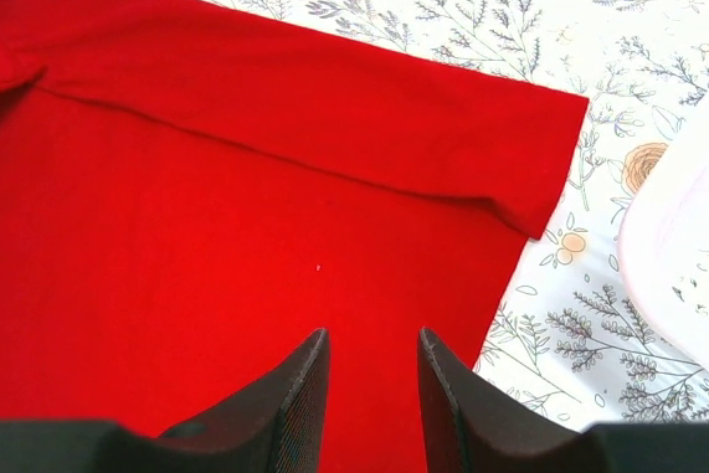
If the red cloth at (x=215, y=184) were pushed a little toward the left edge of the frame, would it get farther from the centre?
Answer:
yes
Which way should the red cloth at (x=215, y=184) slide to get closer to the centre of the photo, right or left?
Answer:
right
